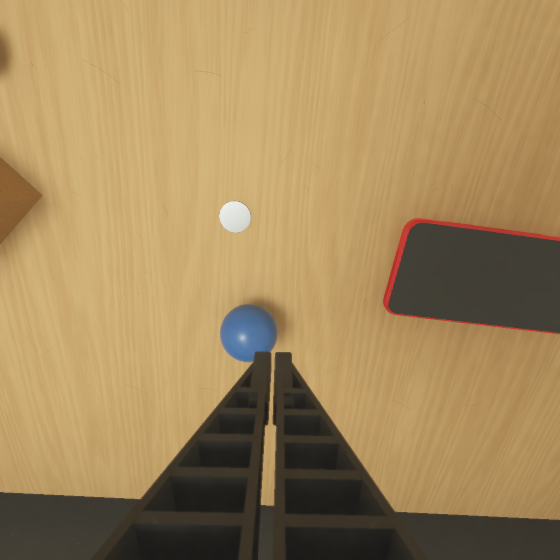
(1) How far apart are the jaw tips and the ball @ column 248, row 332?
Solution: approx. 11.4 cm
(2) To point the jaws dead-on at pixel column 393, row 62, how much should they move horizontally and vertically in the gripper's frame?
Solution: right: 7.0 cm, up: 11.2 cm
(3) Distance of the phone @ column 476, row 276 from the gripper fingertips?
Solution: approx. 20.0 cm
